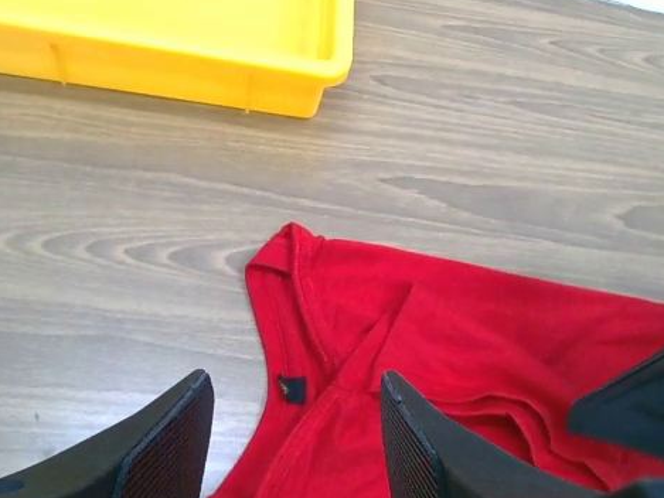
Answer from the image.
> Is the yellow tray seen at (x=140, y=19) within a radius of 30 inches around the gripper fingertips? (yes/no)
yes
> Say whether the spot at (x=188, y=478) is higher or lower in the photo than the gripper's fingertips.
lower
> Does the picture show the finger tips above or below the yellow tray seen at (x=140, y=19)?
below
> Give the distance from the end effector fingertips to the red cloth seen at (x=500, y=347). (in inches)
9.4
